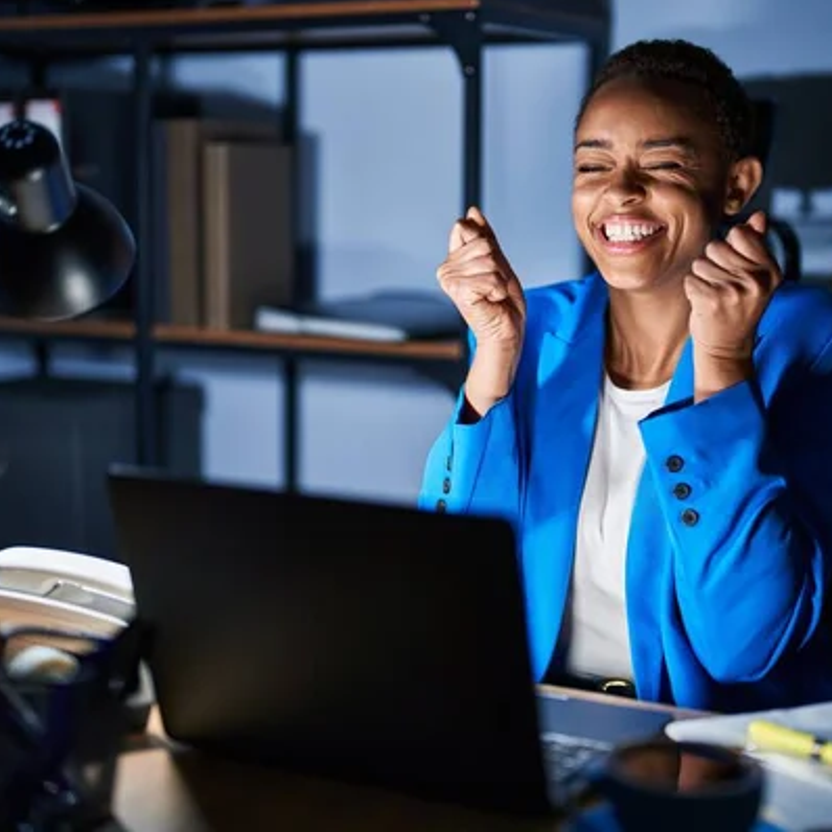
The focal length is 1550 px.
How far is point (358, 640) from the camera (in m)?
0.99
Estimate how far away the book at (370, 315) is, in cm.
246.9
